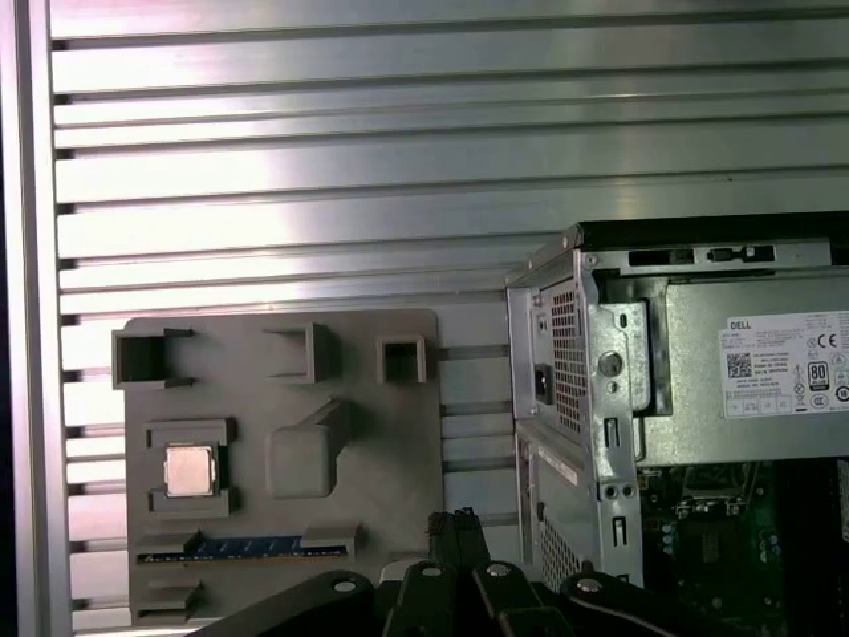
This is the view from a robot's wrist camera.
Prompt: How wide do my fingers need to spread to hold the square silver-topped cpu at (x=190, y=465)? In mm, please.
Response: 33 millimeters

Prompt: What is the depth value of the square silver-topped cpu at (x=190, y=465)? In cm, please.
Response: 34.9 centimeters

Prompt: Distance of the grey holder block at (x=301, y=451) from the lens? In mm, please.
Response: 226 millimeters

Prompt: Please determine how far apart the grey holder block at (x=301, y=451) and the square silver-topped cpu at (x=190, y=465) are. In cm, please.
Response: 16.5 centimeters

